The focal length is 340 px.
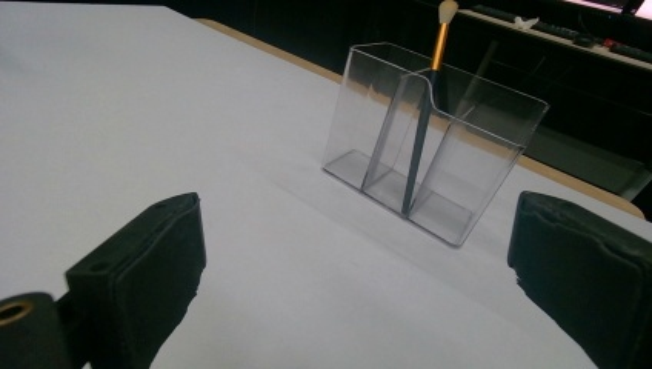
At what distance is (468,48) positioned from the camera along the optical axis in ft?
5.184

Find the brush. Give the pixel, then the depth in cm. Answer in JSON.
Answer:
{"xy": [423, 122], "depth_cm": 21.8}

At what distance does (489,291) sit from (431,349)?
2.71 inches

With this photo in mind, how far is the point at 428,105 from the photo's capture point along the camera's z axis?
0.699 feet

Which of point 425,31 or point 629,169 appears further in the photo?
point 425,31

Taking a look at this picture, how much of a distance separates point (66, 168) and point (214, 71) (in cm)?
23.8

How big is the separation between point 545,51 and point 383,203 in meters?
0.986

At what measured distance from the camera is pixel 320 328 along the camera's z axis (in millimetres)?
171

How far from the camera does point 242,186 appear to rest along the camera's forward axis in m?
0.247

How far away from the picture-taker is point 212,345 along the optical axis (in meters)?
0.152

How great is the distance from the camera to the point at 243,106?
0.357 m

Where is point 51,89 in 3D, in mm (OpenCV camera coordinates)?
(-245, -85, 297)

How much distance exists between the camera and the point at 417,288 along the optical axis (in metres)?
0.206

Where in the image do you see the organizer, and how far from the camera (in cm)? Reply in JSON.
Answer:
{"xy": [434, 162], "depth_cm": 22.4}

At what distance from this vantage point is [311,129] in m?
0.348

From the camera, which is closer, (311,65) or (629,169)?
(311,65)

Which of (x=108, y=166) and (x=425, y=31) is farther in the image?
(x=425, y=31)

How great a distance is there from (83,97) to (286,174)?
0.657 feet

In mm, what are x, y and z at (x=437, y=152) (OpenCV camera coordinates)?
(74, -21, 221)
